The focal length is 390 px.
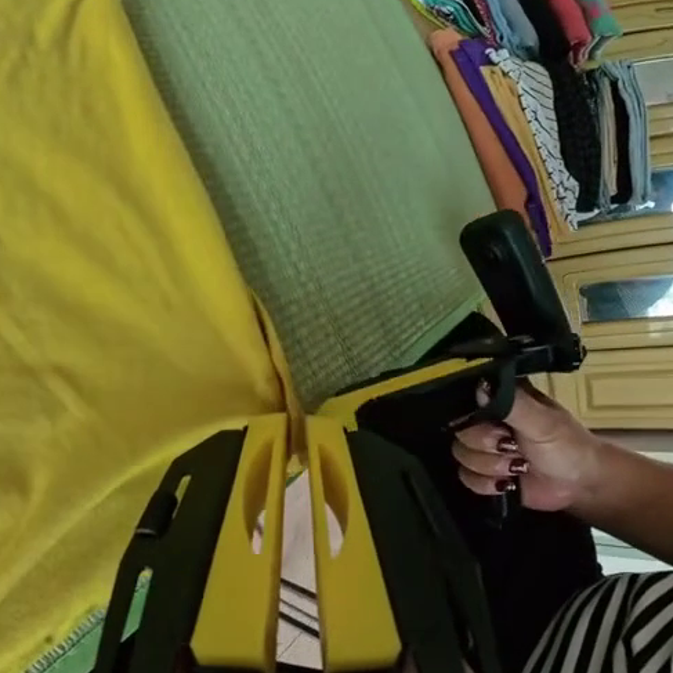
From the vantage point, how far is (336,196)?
0.309 m

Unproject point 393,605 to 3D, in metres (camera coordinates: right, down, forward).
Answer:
(0.012, 0.050, 0.061)

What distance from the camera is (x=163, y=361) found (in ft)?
0.550

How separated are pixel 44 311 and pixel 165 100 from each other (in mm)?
150

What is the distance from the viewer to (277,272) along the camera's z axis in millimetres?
246

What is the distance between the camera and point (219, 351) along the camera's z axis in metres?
0.188

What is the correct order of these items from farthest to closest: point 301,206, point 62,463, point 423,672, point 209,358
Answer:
point 301,206 → point 209,358 → point 62,463 → point 423,672

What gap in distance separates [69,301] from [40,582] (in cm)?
11.8

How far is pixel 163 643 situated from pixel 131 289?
0.497 feet

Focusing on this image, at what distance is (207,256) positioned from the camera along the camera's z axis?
0.187 meters

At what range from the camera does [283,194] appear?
0.872 ft

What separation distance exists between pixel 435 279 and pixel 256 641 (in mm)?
398

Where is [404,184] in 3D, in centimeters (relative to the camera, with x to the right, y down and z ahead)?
(7.2, -16.2, 40.6)

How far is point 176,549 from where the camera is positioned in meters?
0.069

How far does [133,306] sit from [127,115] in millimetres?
105

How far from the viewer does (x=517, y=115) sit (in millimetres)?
601

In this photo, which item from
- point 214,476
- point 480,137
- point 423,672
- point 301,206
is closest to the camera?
point 423,672

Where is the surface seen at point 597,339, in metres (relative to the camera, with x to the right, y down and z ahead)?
(1.022, -0.042, 1.370)

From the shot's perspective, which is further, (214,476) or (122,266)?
(122,266)

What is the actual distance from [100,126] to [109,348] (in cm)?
11.5

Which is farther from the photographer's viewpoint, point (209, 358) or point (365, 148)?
point (365, 148)

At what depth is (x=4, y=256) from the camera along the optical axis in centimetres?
12.5
